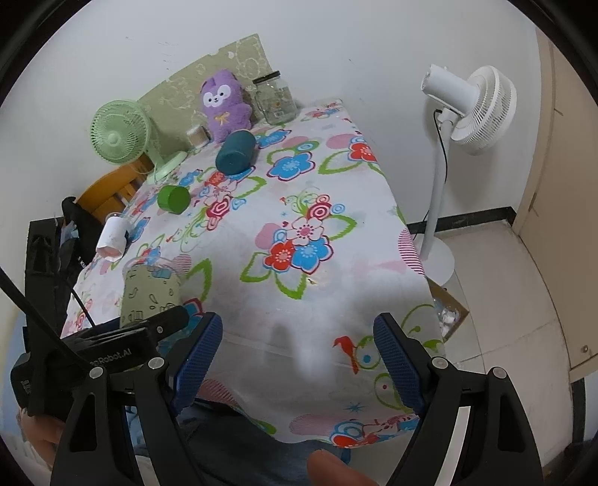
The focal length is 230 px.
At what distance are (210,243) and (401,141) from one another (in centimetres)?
72.1

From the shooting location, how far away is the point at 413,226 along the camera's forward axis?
38.37 inches

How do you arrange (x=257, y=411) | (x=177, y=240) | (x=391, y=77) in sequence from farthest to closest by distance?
(x=391, y=77), (x=177, y=240), (x=257, y=411)

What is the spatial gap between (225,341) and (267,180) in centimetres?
24.9

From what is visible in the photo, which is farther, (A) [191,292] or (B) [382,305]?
(A) [191,292]

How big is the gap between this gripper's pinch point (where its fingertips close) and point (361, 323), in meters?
0.06

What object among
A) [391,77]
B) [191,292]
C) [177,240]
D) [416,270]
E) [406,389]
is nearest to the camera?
[406,389]

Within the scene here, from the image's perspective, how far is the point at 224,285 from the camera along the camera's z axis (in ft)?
0.77

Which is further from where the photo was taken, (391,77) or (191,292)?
(391,77)

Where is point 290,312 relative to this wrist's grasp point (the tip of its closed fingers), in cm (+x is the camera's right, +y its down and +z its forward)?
(-0.7, 1.2, 5.9)

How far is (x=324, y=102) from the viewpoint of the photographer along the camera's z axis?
0.56m

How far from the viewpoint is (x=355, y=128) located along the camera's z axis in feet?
1.27

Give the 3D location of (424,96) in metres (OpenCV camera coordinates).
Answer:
(0.413, -0.519, 0.533)

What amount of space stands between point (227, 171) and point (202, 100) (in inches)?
14.60

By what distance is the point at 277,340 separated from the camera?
0.578ft

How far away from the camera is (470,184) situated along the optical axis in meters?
0.78

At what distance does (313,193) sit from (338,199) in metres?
0.04

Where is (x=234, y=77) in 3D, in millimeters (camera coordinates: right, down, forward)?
(-186, -525, 512)

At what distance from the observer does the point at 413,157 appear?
715 millimetres

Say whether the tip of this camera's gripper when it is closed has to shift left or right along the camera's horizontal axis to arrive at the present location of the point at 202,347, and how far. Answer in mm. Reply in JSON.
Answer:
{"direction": "left", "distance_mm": 42}

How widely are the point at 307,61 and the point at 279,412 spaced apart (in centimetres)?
76.5

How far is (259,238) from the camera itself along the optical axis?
26.0 cm

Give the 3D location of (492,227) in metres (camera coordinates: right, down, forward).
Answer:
(1.062, -0.148, 0.916)

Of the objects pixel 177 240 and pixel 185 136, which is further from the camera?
pixel 185 136

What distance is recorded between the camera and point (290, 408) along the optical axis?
5.48 inches

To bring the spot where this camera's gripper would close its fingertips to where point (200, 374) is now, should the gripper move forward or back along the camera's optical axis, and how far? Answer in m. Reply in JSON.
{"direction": "back", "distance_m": 0.048}

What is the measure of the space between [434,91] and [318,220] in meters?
0.52
